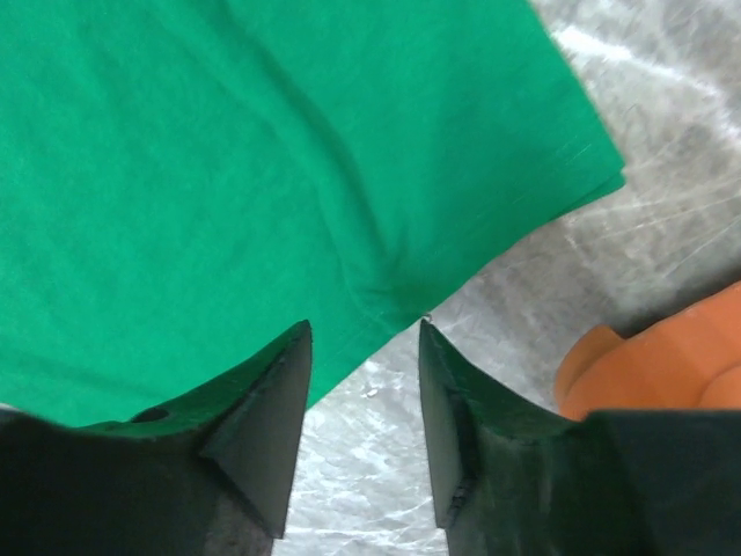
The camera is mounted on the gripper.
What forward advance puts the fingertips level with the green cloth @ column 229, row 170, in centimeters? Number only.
7.2
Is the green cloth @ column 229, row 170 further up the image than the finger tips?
yes
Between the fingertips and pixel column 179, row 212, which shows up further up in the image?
pixel column 179, row 212
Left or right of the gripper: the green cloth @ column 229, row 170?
left
